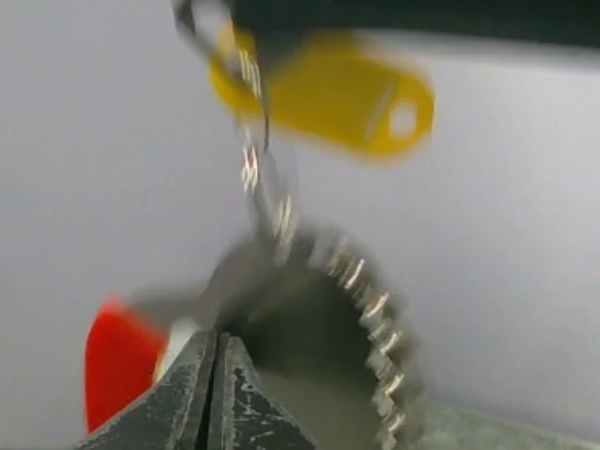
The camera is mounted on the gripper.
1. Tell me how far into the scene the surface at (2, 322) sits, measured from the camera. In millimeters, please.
about 670 mm
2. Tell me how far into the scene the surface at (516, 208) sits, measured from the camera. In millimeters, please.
about 766 mm
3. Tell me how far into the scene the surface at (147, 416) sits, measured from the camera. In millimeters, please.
about 91 mm
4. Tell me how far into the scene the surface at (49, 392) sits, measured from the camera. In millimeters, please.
about 716 mm
